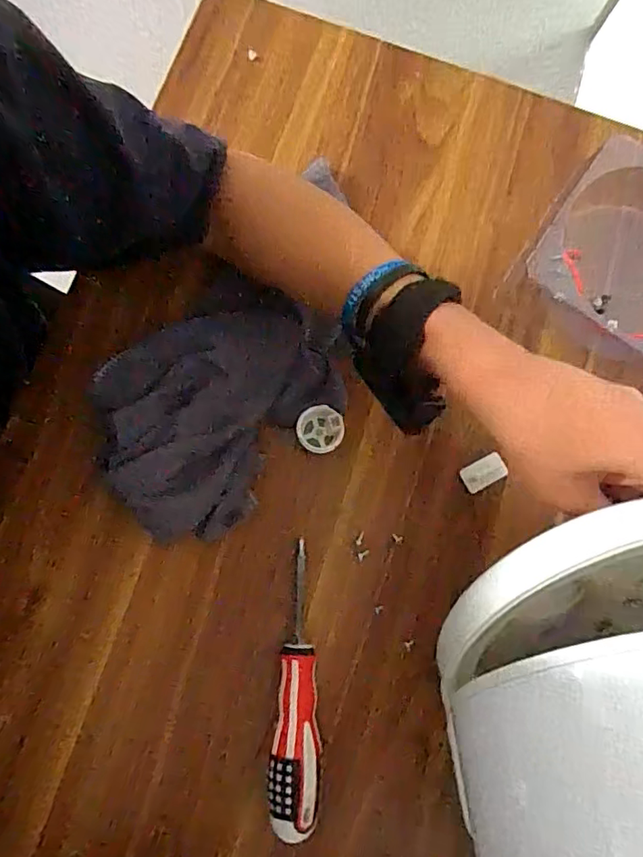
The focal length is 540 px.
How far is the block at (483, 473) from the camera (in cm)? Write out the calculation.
Opposite edges: (463, 485), (504, 462)
True span across the line of sight ≈ 3.7 cm
Span in pixels = √((504 − 463)² + (485 − 462)²) = 47 px
Depth = focal length × true span / span in pixels = 540 × 3.7 / 47 = 42.5 cm
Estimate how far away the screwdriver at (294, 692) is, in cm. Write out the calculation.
Opposite edges: (304, 539), (288, 844)
True span across the line of sight ≈ 20.9 cm
Span in pixels = √((304 − 288)² + (844 − 539)²) = 305 px
Depth = focal length × true span / span in pixels = 540 × 20.9 / 305 = 37.0 cm
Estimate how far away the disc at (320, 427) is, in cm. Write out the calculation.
Opposite edges: (320, 404), (320, 455)
True span across the line of sight ≈ 3.7 cm
Span in pixels = 455 − 404 = 51 px
Depth = focal length × true span / span in pixels = 540 × 3.7 / 51 = 39.2 cm
